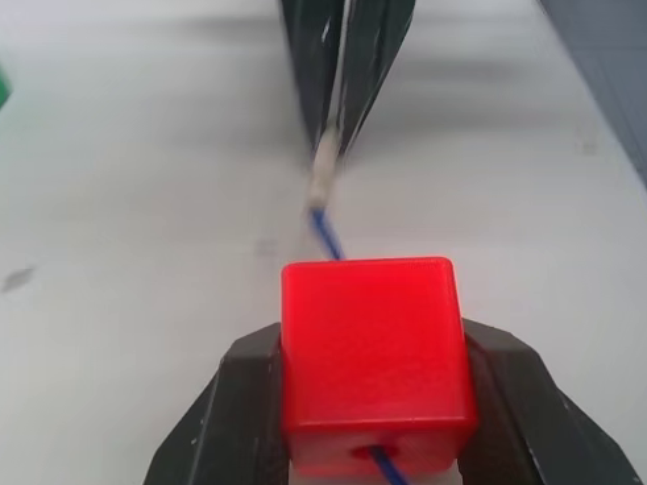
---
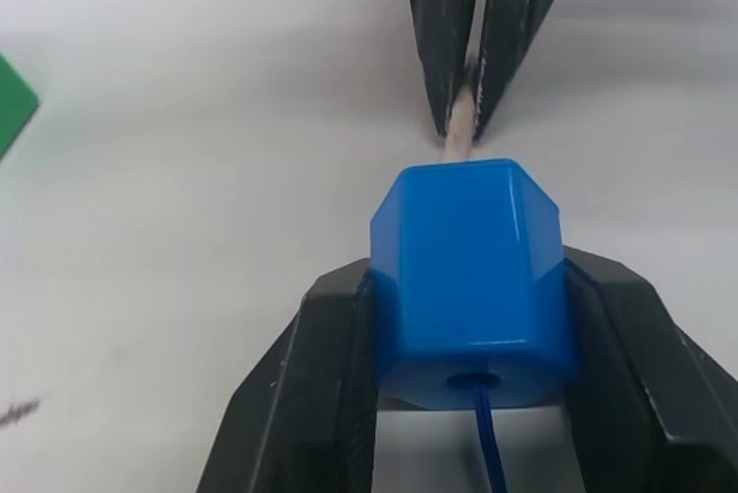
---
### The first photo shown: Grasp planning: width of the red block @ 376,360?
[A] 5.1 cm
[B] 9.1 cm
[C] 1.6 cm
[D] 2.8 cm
D

